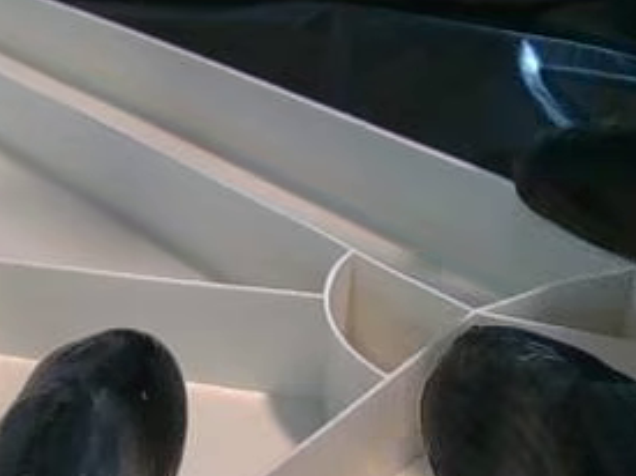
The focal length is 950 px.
The z-distance from the camera to the spot at pixel (x=408, y=209) is 25 cm.
The range from the camera to the spot at pixel (x=42, y=301) is 21 cm.
The distance from the camera to the spot at pixel (x=241, y=179) comes out to 29 cm.
The real-world distance between the spot at pixel (x=241, y=179) and the spot at pixel (x=42, y=197) is approximately 7 cm.
In camera coordinates, the spot at pixel (x=42, y=197) has a depth of 30 cm.
Measured from the camera, the spot at pixel (x=380, y=222) is 26 cm away.
Looking through the camera, the spot at pixel (x=357, y=202) is about 26 cm away.
Seen from the camera, the spot at pixel (x=447, y=428) lies at a depth of 10 cm.
